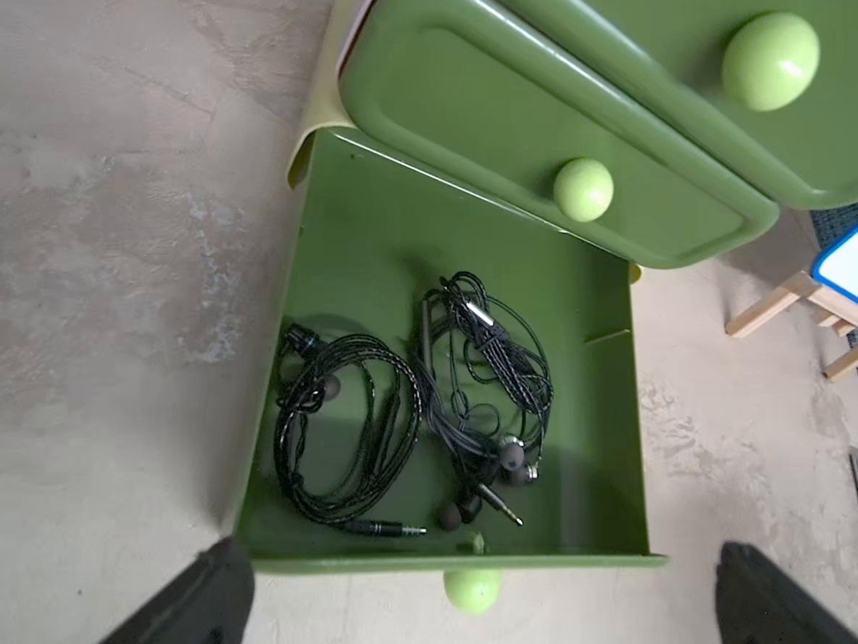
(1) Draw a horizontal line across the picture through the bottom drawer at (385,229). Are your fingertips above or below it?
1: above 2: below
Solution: 2
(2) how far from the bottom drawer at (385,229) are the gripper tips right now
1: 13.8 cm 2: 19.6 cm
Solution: 2
